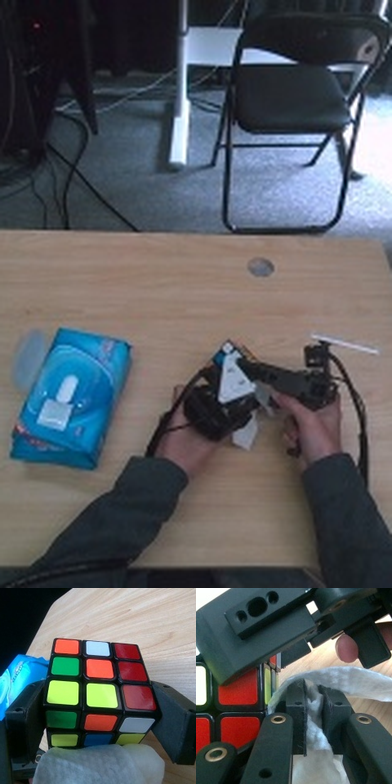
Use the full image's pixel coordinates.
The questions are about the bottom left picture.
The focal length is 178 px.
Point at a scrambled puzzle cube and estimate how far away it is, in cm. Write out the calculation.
Position in the image: (95, 694)
Opposite edges: (45, 693), (152, 693)
Size in the image = 152 - 45 = 107 px
Real size ~ 5.4 cm
Distance from the camera = focal length * real size / size in the image = 178 * 5.4 / 107 = 9.0 cm
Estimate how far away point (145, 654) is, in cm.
18.8
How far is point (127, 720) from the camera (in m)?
0.084
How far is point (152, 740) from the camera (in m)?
0.132
